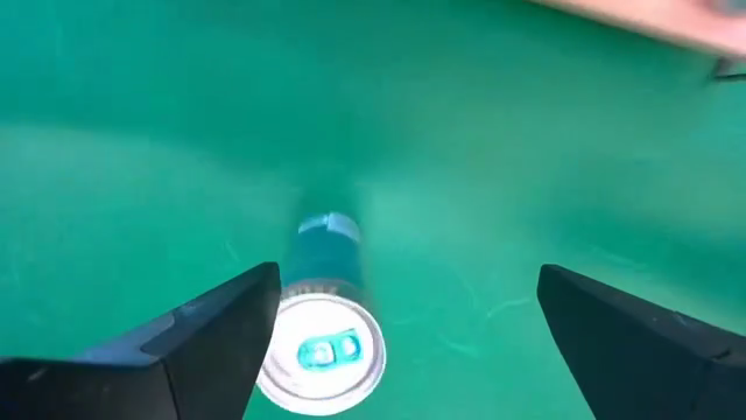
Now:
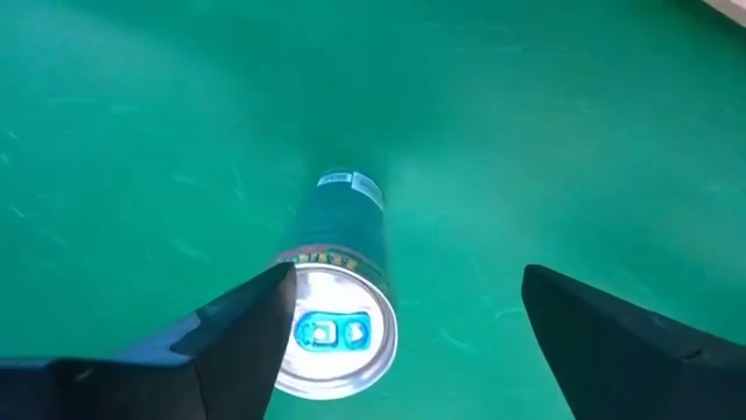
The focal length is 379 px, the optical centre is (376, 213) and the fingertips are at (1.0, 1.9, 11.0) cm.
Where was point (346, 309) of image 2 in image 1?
[337, 330]
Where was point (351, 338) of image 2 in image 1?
[346, 353]
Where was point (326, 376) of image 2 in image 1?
[330, 394]
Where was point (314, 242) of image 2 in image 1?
[299, 279]
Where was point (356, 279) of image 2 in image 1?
[339, 302]
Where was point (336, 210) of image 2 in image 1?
[317, 250]
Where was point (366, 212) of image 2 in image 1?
[344, 246]
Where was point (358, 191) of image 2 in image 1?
[334, 231]
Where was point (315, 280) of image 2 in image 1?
[305, 310]
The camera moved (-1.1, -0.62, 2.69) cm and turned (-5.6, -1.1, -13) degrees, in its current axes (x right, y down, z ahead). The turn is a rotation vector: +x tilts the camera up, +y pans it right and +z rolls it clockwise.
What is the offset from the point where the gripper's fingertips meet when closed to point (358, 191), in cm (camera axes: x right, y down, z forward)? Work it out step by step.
Match in image 1: (334, 231)
Lens distortion: small
Without the rotation = (334, 231) rotated by (5.6, 1.1, 13) degrees = (342, 185)
Shift in x = 342 - 358 = -16 px
Pixels from centre = 342 - 376 = -34 px
Depth = (focal length × move right - pixels from centre × move ahead) / shift = (379 × (-1.1) - (-34) × 2.69) / (-16) = (-416.9 - (-91.46)) / (-16) = -325.44 / (-16) = 20.3 cm
Right of the camera = (x - centre x) × depth / focal length = (358 - 376) × 20.3 / 379 = -1.0 cm
Down from the camera = (y - centre y) × depth / focal length = (191 - 213) × 20.3 / 379 = -1.2 cm
Offset = (right, down, depth) - fingertips = (-1.0, -1.2, 20.3) - (1.0, 1.9, 11.0) = (-2.0, -3.1, 9.3) cm
Between the fingers? no
